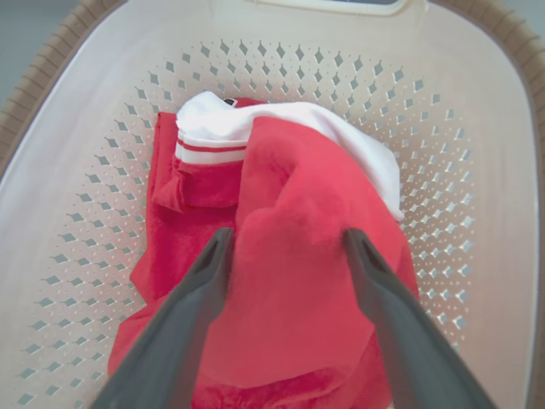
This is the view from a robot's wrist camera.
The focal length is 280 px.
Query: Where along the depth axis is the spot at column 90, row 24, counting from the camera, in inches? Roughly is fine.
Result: 5 inches
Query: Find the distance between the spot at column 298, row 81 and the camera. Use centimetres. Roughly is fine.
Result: 18 centimetres
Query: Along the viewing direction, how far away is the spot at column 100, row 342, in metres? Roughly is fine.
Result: 0.21 metres
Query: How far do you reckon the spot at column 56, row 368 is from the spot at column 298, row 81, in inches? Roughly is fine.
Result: 9 inches
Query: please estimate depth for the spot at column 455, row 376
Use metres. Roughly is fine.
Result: 0.05 metres
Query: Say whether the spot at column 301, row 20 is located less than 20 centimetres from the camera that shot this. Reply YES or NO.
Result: YES
